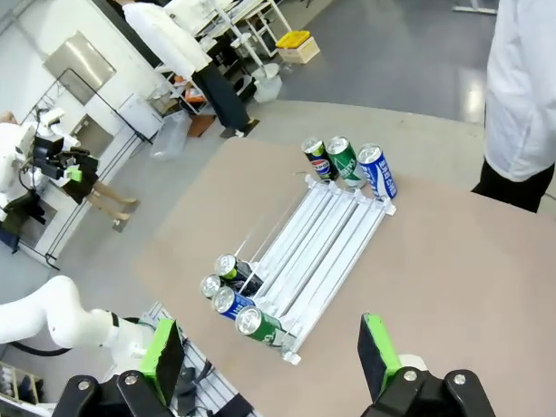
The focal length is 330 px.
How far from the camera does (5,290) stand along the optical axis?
10.440 ft

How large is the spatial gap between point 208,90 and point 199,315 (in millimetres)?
2093

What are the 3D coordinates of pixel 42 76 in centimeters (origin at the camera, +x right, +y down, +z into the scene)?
(-283.6, -162.2, 303.5)

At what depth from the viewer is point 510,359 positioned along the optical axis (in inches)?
15.62

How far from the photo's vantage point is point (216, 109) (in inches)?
103.76

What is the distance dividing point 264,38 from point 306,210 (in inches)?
133.33

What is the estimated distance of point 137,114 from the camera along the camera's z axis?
3600mm

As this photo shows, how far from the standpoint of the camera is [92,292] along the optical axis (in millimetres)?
2778

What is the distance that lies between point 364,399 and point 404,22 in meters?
3.26

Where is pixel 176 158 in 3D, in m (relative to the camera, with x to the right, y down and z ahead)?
(-1.044, -0.523, 3.270)

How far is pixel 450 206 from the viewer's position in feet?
1.99

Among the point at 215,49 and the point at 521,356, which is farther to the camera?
the point at 215,49

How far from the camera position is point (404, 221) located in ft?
2.11

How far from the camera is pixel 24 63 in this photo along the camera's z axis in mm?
2830

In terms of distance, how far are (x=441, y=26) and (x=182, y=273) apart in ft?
9.60

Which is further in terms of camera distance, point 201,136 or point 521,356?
point 201,136

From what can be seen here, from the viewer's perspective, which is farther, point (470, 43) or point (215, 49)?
point (215, 49)

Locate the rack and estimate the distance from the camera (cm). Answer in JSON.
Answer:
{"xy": [317, 235], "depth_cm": 73.2}
